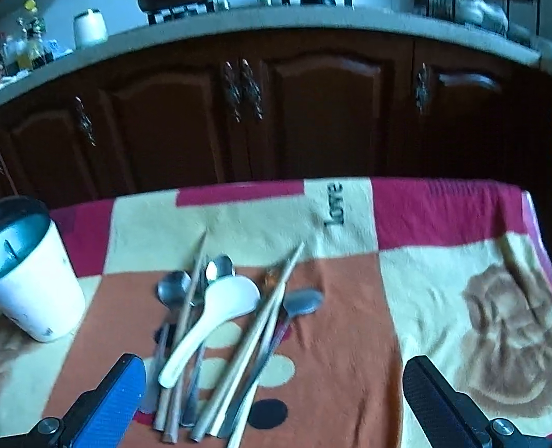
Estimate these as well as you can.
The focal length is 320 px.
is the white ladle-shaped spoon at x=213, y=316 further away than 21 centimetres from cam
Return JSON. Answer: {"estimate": true}
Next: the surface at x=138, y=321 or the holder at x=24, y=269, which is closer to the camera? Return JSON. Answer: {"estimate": "holder at x=24, y=269"}
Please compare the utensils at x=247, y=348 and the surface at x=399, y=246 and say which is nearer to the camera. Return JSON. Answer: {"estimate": "utensils at x=247, y=348"}
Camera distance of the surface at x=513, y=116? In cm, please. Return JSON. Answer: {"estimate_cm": 68.0}
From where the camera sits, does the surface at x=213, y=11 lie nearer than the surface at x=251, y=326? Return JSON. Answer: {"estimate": false}
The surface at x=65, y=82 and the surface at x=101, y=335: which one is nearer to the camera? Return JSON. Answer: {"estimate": "surface at x=101, y=335"}
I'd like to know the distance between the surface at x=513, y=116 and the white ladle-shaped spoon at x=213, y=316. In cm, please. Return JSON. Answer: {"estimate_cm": 92.2}
